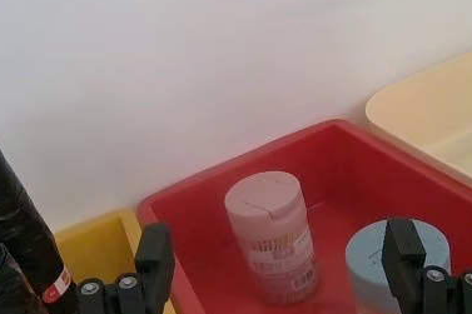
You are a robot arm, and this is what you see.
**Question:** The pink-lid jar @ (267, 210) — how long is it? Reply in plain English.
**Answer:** The actual length of the pink-lid jar @ (267, 210) is close to 0.091 metres.

